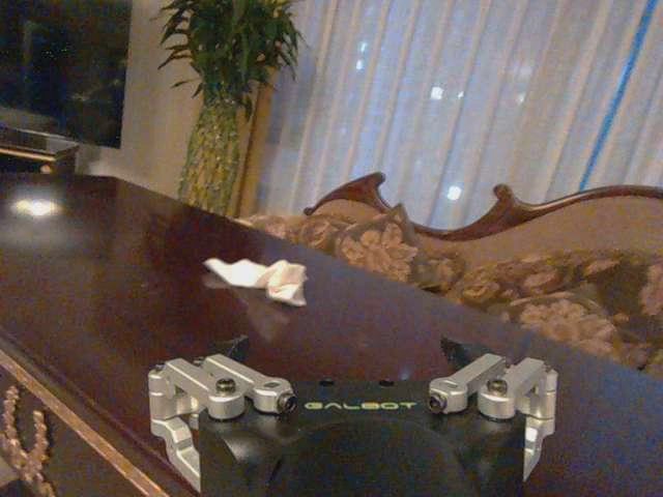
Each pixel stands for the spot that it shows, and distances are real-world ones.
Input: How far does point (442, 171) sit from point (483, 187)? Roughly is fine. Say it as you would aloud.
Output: Twenty-six centimetres.
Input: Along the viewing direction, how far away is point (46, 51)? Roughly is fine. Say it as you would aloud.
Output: Two hundred eleven centimetres.
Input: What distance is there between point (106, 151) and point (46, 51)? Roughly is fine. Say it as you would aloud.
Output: Sixty-three centimetres.
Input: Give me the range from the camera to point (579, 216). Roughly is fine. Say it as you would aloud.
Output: One hundred fifty-four centimetres.
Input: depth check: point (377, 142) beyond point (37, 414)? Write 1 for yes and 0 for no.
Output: 1
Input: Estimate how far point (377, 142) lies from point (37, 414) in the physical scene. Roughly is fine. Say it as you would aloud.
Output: Two hundred fifty centimetres.
